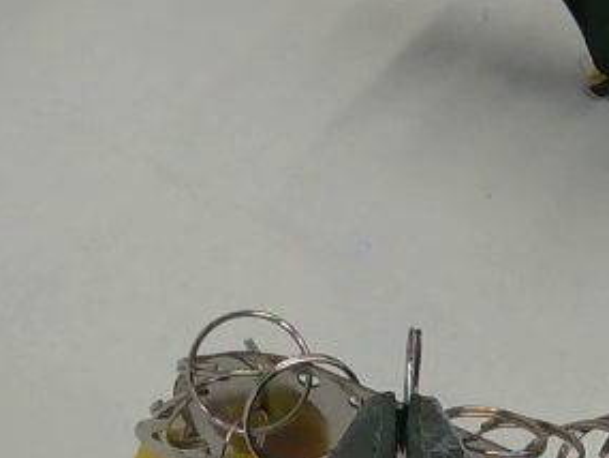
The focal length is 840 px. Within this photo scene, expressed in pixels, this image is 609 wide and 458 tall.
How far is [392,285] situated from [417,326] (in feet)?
0.099

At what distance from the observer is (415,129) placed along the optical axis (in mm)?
531

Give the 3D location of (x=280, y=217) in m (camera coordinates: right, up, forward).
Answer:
(-0.013, 0.006, 0.502)

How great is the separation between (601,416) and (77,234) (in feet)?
1.041

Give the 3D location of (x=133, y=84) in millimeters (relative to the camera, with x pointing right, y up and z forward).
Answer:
(-114, 96, 599)

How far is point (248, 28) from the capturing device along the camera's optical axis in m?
0.619

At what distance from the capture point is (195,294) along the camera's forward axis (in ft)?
1.558

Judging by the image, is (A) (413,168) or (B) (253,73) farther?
(B) (253,73)

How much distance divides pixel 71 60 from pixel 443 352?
0.355 metres

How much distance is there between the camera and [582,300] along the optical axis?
0.431 meters

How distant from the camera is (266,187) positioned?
519 millimetres

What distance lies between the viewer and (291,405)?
0.166 metres

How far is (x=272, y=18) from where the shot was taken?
2.045 ft

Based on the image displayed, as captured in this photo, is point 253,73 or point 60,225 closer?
point 60,225

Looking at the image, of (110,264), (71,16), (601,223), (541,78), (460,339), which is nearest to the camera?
(460,339)

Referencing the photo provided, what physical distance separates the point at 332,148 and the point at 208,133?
0.083 meters

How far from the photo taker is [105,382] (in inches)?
17.58

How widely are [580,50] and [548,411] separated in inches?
10.62

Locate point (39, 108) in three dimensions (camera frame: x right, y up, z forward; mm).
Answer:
(-175, 79, 598)

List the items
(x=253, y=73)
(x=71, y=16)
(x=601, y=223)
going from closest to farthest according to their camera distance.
(x=601, y=223) → (x=253, y=73) → (x=71, y=16)

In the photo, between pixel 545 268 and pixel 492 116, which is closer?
pixel 545 268

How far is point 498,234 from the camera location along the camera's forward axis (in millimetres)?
468

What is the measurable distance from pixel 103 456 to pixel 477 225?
0.235 metres
